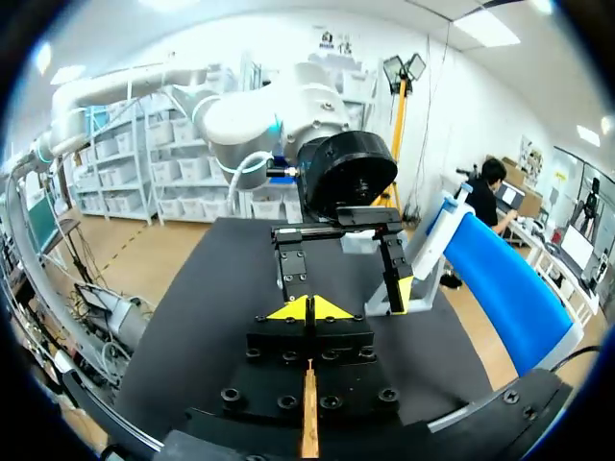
What is the direct line distance between the spot at (403, 372) and the spot at (252, 125)?
A) 234 mm
B) 905 mm
C) 461 mm
D) 1779 mm
C
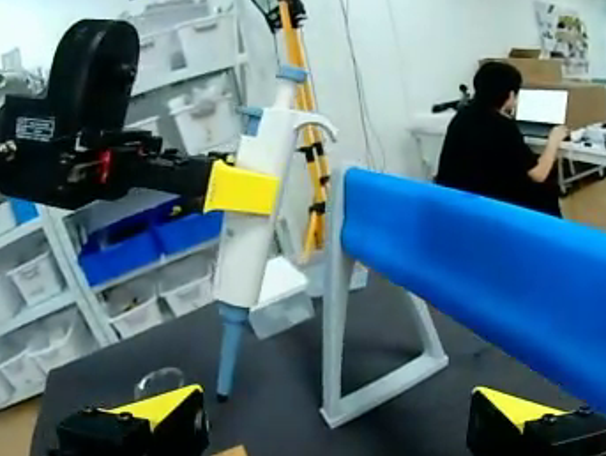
What is the direct line distance between the spot at (267, 144) and the spot at (295, 327)?
A) 171 mm
B) 267 mm
C) 417 mm
C
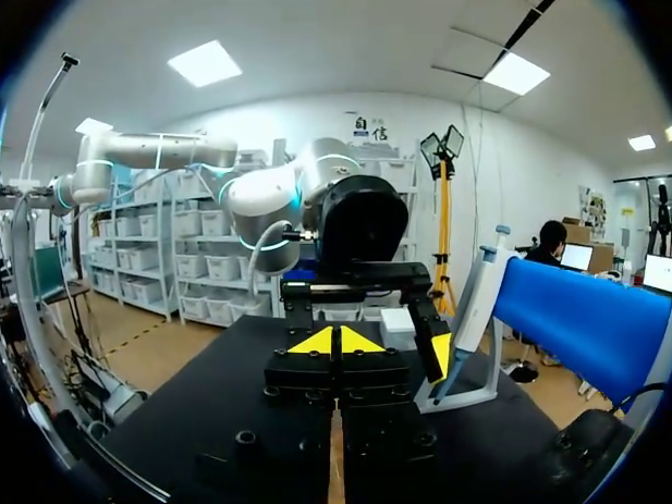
What is the direct line distance between the spot at (509, 205) and the spot at (242, 287)?
A) 5034 mm
B) 8145 mm
C) 3112 mm
C
